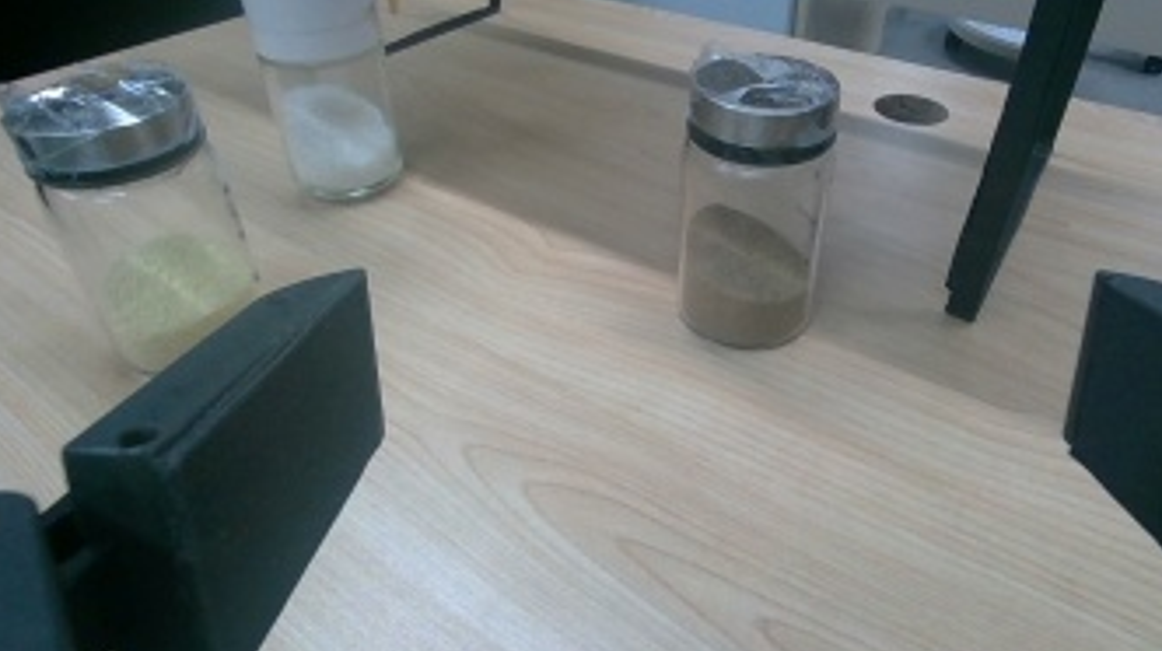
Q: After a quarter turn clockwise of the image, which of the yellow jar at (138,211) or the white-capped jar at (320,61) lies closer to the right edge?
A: The white-capped jar
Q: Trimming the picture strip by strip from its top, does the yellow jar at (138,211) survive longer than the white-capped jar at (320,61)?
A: Yes
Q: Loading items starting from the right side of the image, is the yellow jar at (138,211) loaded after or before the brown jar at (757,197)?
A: After
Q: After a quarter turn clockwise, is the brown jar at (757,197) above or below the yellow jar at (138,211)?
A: Below
